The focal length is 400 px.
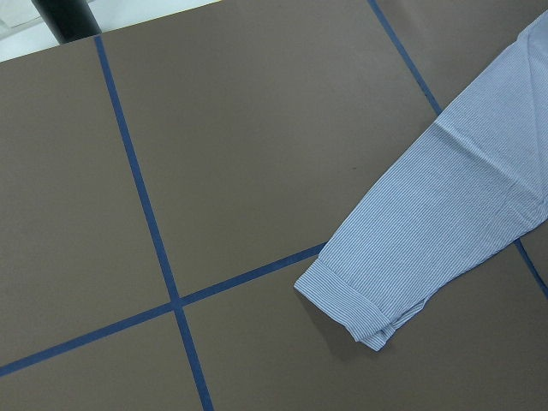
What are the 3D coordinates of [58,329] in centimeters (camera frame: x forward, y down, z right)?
(43.4, 13.3, -23.5)

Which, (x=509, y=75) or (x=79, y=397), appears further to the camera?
(x=509, y=75)

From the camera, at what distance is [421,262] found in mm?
465

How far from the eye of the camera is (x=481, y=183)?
0.503 meters

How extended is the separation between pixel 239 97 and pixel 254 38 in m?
0.101

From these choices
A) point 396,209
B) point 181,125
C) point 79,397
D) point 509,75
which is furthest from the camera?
point 509,75

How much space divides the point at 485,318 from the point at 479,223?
11.2 cm

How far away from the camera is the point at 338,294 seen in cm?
45.0

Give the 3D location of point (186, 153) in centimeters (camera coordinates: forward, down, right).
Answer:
(50.8, -6.9, -11.2)

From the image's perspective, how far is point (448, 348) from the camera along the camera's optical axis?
17.18 inches

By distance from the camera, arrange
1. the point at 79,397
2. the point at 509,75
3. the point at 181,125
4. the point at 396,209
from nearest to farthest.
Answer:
1. the point at 79,397
2. the point at 396,209
3. the point at 181,125
4. the point at 509,75

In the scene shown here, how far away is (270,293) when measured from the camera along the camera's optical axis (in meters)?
0.452

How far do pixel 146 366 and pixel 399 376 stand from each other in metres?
0.269

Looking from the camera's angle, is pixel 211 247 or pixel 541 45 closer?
pixel 211 247

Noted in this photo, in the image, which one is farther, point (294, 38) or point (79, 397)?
point (294, 38)

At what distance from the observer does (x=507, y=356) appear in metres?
0.434

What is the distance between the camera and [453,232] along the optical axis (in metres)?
0.479

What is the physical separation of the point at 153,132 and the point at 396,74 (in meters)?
0.340

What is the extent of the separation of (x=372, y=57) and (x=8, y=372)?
0.589m

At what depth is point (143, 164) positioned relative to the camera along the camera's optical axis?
19.73 inches

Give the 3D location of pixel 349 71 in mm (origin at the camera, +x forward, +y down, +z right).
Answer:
(556, -190, 105)

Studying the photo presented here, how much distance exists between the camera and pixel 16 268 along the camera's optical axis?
45.5cm

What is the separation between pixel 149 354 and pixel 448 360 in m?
0.323
